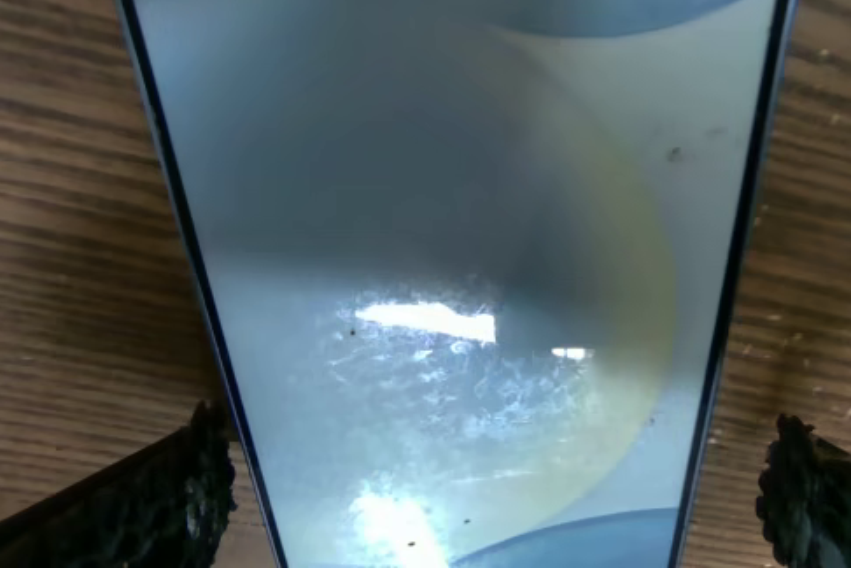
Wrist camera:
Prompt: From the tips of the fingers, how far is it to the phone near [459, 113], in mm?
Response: 56

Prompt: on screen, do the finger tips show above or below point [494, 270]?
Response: below

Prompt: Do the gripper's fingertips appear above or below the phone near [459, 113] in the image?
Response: below

